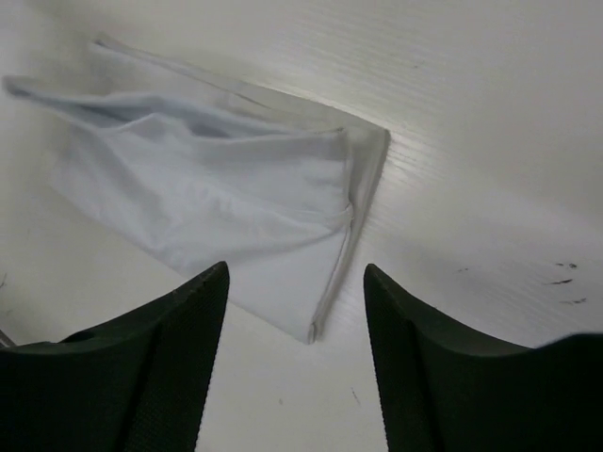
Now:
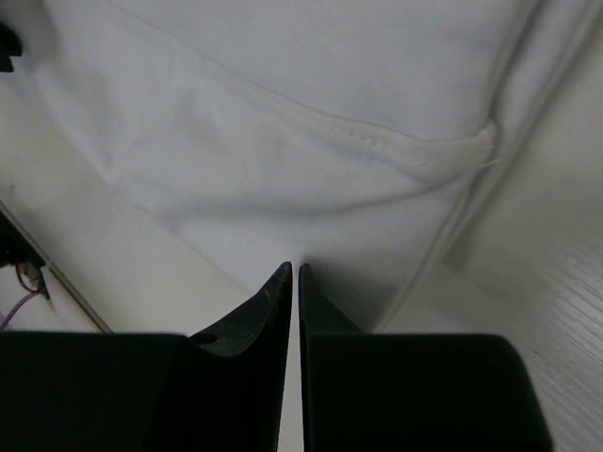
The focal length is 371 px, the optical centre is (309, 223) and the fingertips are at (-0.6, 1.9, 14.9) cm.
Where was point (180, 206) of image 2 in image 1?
[208, 257]
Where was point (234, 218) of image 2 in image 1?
[243, 259]
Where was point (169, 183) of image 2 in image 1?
[202, 244]
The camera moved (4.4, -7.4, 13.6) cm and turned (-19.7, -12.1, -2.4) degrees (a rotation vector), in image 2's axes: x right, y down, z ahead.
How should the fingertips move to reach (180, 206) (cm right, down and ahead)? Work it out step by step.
In image 1: (208, 257)
Lens distortion: small
Without the rotation = (208, 257) rotated by (19.7, 12.1, 2.4) degrees = (289, 125)
Shift in x = 289 − 180 = 109 px
Pixels from centre = 289 − 309 = -20 px
Depth = (focal length × move right − pixels from centre × move ahead) ÷ shift = (371 × 4.4 − (-20) × 13.6) ÷ 109 = (1632.4 − (-272)) ÷ 109 = 1904.4 ÷ 109 = 17.5 cm
Right of the camera = (x − centre x) × depth ÷ focal length = (180 − 309) × 17.5 ÷ 371 = -6.1 cm
Down from the camera = (y − centre y) × depth ÷ focal length = (206 − 223) × 17.5 ÷ 371 = -0.8 cm
Offset = (right, down, depth) − fingertips = (-6.1, -0.8, 17.5) − (-0.6, 1.9, 14.9) = (-5.5, -2.7, 2.6) cm
Between the fingers? no
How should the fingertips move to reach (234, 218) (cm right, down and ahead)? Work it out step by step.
In image 1: (243, 259)
Lens distortion: small
Without the rotation = (243, 259) rotated by (19.7, 12.1, 2.4) degrees = (323, 128)
Shift in y = 128 − 218 = -90 px
Pixels from centre = 128 − 223 = -95 px
Depth = (focal length × move down − pixels from centre × move ahead) ÷ shift = (371 × (-7.4) − (-95) × 13.6) ÷ (-90) = (-2745.4 − (-1292)) ÷ (-90) = -1453.4 ÷ (-90) = 16.1 cm
Right of the camera = (x − centre x) × depth ÷ focal length = (234 − 309) × 16.1 ÷ 371 = -3.3 cm
Down from the camera = (y − centre y) × depth ÷ focal length = (218 − 223) × 16.1 ÷ 371 = -0.2 cm
Offset = (right, down, depth) − fingertips = (-3.3, -0.2, 16.1) − (-0.6, 1.9, 14.9) = (-2.7, -2.1, 1.2) cm
Between the fingers? no
